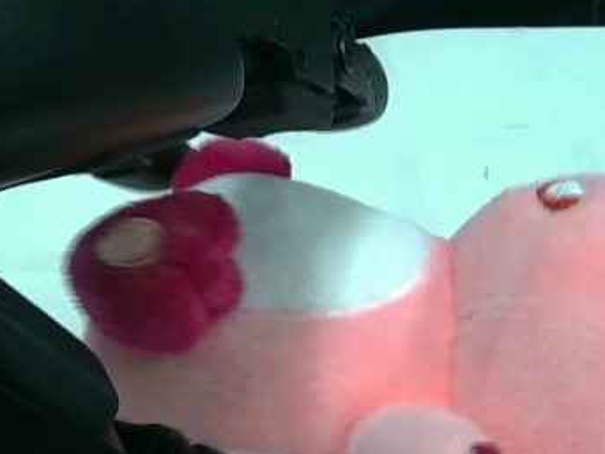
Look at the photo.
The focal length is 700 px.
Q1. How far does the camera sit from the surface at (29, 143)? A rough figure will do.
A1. Around 7cm

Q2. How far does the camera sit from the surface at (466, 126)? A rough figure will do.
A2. Around 38cm

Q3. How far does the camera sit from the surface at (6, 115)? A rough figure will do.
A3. Around 7cm

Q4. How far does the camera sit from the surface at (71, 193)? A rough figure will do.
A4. Around 32cm

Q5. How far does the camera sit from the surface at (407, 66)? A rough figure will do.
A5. Around 42cm

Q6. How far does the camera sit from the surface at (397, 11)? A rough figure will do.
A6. Around 72cm

